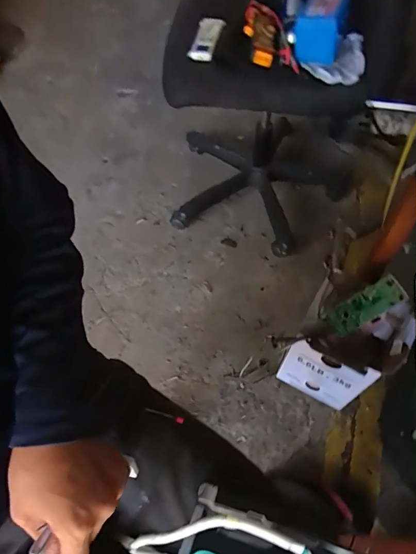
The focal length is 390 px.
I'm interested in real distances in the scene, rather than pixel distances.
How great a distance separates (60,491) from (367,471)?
87.1 cm

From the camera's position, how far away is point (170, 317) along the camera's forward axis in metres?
1.19

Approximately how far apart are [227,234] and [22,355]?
1.09 meters

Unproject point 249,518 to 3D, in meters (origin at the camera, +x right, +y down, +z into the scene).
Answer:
(0.037, 0.216, 0.320)

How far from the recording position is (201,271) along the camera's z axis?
4.255 feet

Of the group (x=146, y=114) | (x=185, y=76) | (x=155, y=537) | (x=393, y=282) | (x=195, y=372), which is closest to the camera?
(x=155, y=537)

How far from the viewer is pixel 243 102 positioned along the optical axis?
0.95 metres

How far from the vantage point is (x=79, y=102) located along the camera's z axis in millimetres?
1768

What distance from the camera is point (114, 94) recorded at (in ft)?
5.78

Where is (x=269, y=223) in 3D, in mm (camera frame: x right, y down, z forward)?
(214, -166, 1384)

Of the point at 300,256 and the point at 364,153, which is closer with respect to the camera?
the point at 300,256

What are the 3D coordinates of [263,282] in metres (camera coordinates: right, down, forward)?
(0.179, 0.027, 1.270)

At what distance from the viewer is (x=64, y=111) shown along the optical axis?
1.75 metres

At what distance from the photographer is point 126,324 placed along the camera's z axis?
1.19 metres

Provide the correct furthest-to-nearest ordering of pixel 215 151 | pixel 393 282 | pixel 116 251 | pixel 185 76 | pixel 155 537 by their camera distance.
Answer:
1. pixel 215 151
2. pixel 116 251
3. pixel 185 76
4. pixel 393 282
5. pixel 155 537

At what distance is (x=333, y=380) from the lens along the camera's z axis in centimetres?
90.0

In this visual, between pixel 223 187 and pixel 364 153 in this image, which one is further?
pixel 364 153

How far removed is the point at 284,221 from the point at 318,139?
495 millimetres

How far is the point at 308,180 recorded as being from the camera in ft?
4.66

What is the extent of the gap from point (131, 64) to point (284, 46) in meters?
1.26

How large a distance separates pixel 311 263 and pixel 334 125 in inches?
23.41

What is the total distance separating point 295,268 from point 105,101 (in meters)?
1.06

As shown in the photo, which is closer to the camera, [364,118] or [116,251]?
[116,251]
